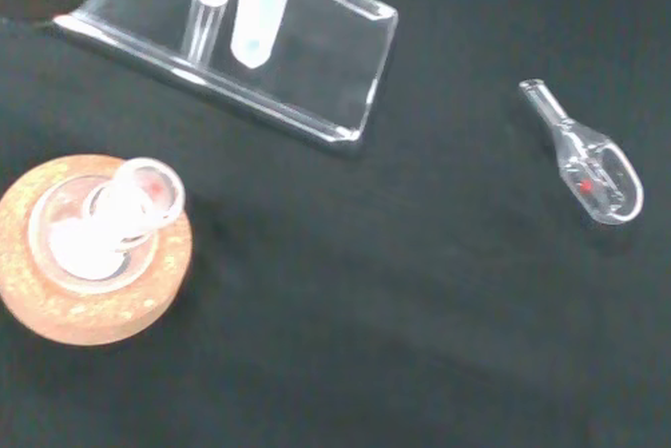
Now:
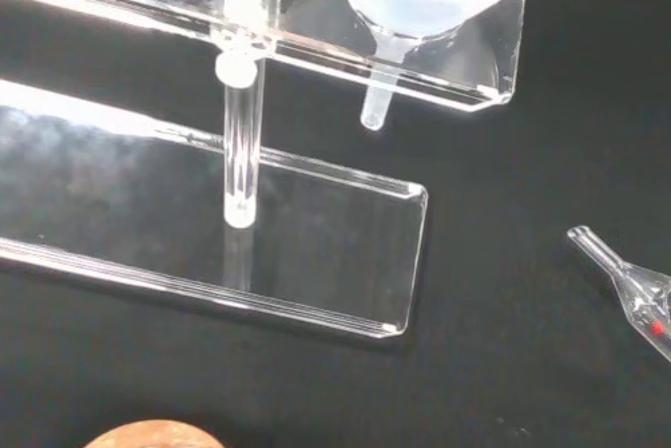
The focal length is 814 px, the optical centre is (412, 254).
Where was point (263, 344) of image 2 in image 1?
[218, 121]
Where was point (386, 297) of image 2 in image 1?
[345, 104]
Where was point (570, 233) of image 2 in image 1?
[522, 84]
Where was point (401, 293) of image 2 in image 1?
[359, 104]
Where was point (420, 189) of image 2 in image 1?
[391, 12]
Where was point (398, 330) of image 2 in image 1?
[352, 136]
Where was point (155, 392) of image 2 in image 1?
[106, 142]
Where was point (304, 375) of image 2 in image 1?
[254, 158]
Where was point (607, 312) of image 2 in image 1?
[544, 164]
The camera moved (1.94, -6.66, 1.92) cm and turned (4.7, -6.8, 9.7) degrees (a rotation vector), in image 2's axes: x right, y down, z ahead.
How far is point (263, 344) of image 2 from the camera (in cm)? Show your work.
Match in image 1: (218, 121)
Lens distortion: small
Without the rotation = (218, 121) rotated by (-4.7, 6.8, -9.7) degrees = (305, 216)
Parallax in y = 216 - 344 = -128 px
Pixels from centre = 216 - 254 = -38 px
Depth = (focal length * move down - pixels from centre * move ahead) / parallax = (814 * (-6.66) - (-38) * 1.92) / (-128) = (-5421.24 - (-72.96)) / (-128) = -5348.28 / (-128) = 41.8 cm
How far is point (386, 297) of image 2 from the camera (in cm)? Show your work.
Match in image 1: (345, 104)
Lens distortion: small
Without the rotation = (345, 104) rotated by (-4.7, 6.8, -9.7) degrees = (423, 177)
Parallax in y = 177 - 297 = -120 px
Pixels from centre = 177 - 254 = -77 px
Depth = (focal length * move down - pixels from centre * move ahead) / parallax = (814 * (-6.66) - (-77) * 1.92) / (-120) = (-5421.24 - (-147.84)) / (-120) = -5273.4 / (-120) = 43.9 cm
